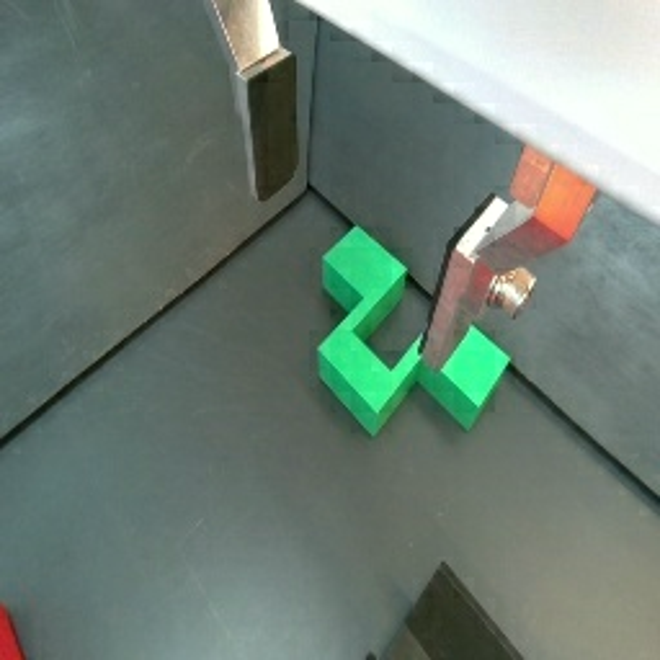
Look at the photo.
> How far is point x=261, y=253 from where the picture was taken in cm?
40.1
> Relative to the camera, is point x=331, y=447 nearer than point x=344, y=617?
Nope
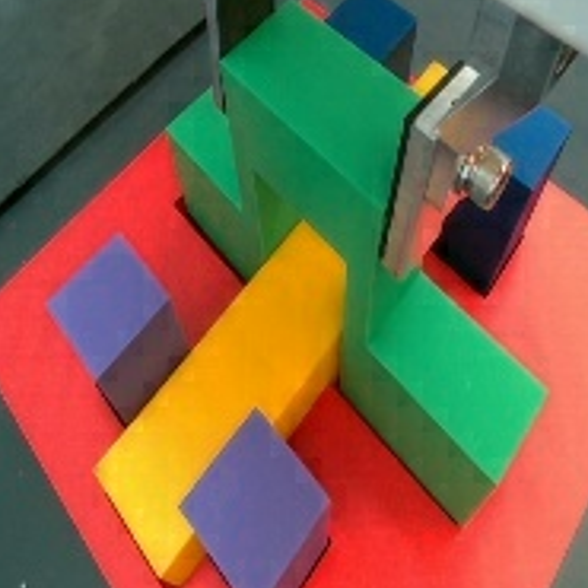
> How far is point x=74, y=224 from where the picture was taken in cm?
24.2
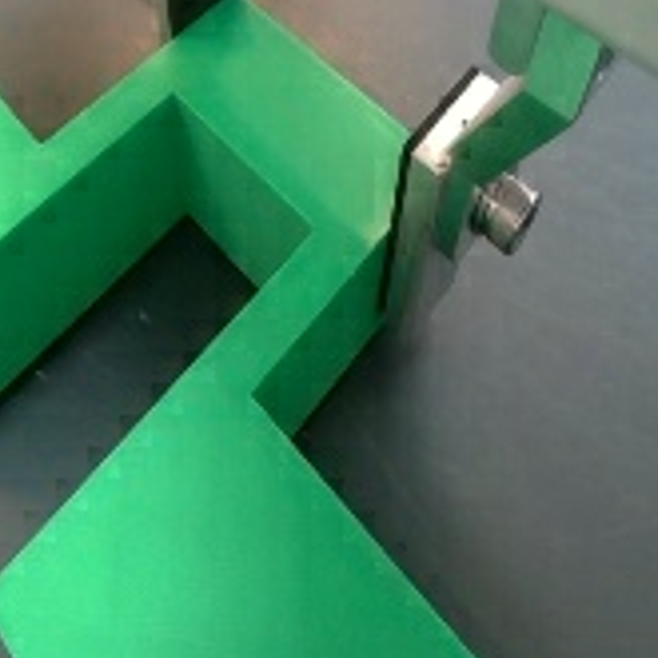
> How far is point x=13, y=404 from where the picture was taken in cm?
13.4
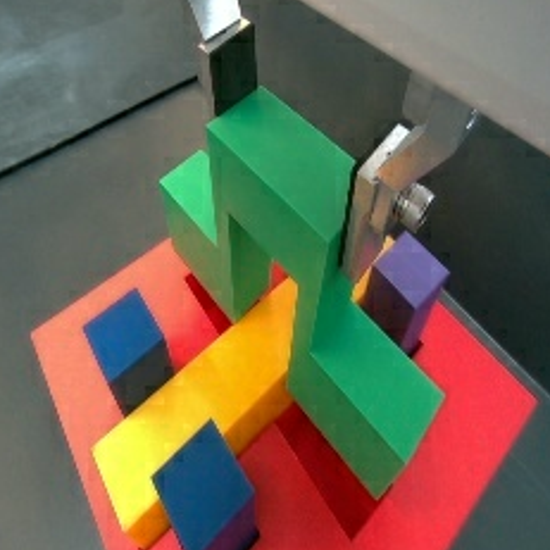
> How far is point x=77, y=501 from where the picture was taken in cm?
24.4
